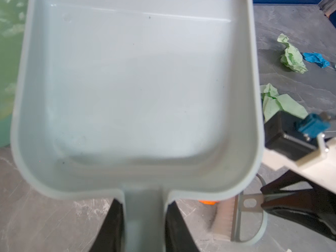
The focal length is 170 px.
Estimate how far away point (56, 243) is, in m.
0.257
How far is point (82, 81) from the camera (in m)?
0.106
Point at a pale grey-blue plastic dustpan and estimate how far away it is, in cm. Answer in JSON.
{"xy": [138, 84], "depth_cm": 10.9}
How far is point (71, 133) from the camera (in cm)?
10.0
